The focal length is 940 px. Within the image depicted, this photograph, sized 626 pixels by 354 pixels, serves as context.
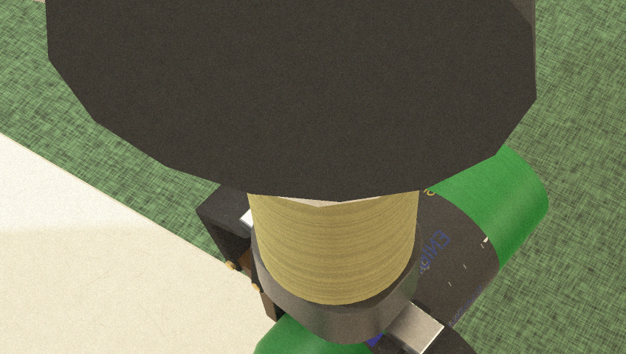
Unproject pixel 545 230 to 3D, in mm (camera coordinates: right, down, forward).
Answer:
(381, 88, 1535)

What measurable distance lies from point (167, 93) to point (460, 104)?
0.177ft

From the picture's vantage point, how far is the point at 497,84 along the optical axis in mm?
162

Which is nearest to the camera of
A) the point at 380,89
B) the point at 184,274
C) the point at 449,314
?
the point at 380,89

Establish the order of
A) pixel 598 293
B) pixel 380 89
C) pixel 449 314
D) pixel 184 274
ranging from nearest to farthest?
pixel 380 89, pixel 449 314, pixel 184 274, pixel 598 293

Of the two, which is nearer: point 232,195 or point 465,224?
point 232,195

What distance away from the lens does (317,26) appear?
0.506 ft

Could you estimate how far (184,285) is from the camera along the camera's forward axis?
0.576m

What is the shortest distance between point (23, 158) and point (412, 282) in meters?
0.382

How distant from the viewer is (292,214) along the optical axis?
256 mm

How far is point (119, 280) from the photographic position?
0.578 meters

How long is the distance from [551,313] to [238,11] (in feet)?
4.536

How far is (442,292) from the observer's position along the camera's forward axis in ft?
1.314

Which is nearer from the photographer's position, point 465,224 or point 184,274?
point 465,224

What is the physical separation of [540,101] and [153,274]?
3.989ft

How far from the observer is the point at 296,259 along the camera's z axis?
28.0 cm

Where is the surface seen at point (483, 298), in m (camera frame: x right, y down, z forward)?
(0.268, 0.191, 1.474)

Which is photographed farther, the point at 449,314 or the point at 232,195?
the point at 449,314

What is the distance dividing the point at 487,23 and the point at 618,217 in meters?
1.480

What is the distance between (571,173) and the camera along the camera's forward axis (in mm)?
1591

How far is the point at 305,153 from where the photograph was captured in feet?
0.616

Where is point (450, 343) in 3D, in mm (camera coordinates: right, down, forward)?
(49, 59, 331)

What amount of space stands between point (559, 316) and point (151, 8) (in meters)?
1.387
